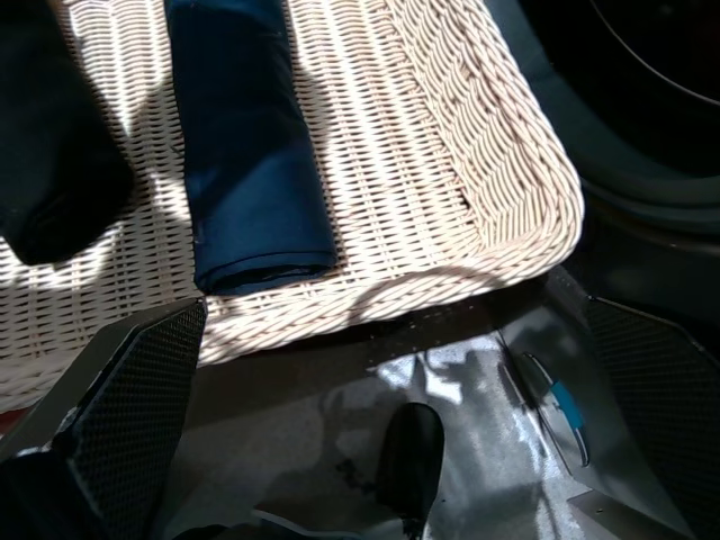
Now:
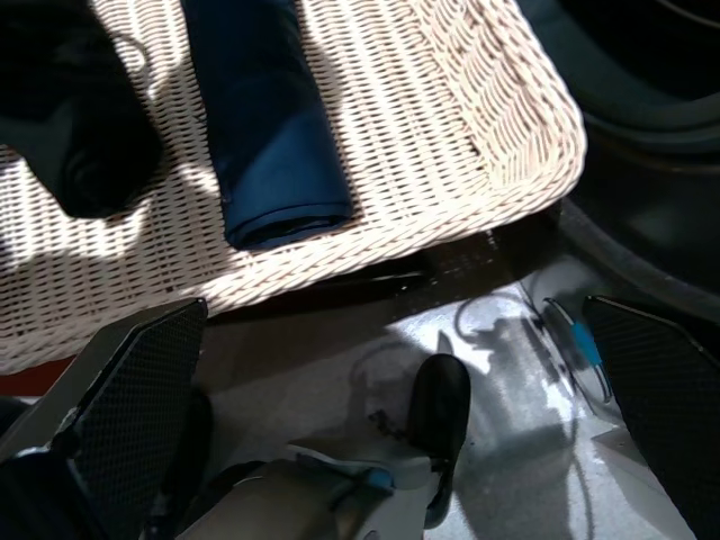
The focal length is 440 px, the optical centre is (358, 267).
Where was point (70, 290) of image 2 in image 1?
[12, 327]
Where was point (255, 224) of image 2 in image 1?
[229, 270]
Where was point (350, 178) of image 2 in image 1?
[335, 223]
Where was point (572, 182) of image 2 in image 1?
[569, 249]
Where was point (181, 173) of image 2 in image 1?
[152, 205]
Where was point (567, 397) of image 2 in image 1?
[543, 455]
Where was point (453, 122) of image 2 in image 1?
[444, 172]
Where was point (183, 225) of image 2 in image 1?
[150, 262]
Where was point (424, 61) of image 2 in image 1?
[417, 108]
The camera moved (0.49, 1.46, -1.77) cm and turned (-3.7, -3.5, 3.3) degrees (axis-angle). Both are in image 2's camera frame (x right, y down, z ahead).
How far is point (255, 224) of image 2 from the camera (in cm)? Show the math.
In image 1: (229, 270)
Lens distortion: small
Without the rotation = (229, 270) rotated by (3.7, 3.5, -3.3) degrees = (257, 248)
Shift in y = 248 − 224 = 24 px
Pixels from centre = 248 − 267 = -19 px
Depth = (focal length × move down − pixels from centre × move ahead) ÷ shift = (440 × 1.46 − (-19) × (-1.77)) ÷ 24 = (642.4 − 33.63) ÷ 24 = 608.77 ÷ 24 = 25.4 cm
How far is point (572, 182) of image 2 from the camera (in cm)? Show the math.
In image 1: (569, 249)
Lens distortion: small
Without the rotation = (569, 249) rotated by (3.7, 3.5, -3.3) degrees = (602, 206)
Shift in x = 602 − 572 = 30 px
Pixels from centre = 602 − 358 = 244 px
Depth = (focal length × move right − pixels from centre × move ahead) ÷ shift = (440 × 0.49 − 244 × (-1.77)) ÷ 30 = (215.6 − (-431.88)) ÷ 30 = 647.48 ÷ 30 = 21.6 cm
